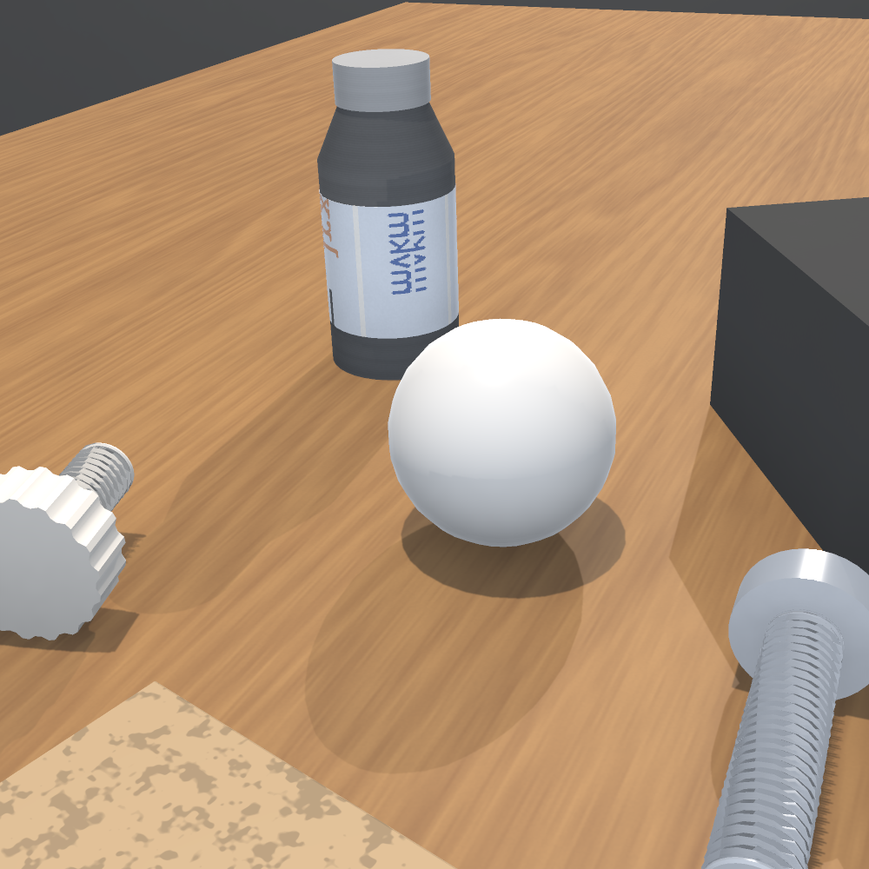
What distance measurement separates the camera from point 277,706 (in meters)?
0.251

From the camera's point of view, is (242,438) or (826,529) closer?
(826,529)

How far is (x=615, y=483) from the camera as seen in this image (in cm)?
32.7

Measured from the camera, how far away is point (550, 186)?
0.581 m

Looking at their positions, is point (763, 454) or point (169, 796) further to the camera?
point (763, 454)

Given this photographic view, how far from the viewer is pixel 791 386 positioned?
30.5 cm

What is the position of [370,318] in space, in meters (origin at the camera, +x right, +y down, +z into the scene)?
(-0.021, -0.037, 0.382)

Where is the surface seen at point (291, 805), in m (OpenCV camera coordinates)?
(-0.024, 0.062, 0.197)

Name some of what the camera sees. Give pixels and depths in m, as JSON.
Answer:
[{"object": "ball", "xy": [501, 432], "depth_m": 0.267}, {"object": "bottle", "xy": [387, 215], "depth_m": 0.364}]

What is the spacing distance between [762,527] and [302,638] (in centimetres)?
12.2

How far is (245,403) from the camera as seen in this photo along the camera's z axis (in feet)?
1.244

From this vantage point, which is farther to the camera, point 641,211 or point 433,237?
point 641,211

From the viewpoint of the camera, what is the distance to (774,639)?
0.232 m

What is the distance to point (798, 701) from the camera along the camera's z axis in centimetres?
21.5

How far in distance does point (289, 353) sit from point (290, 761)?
20.2 cm

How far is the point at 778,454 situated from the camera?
31.8 cm

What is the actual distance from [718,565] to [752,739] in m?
0.086

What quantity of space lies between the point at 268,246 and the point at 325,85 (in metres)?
0.333
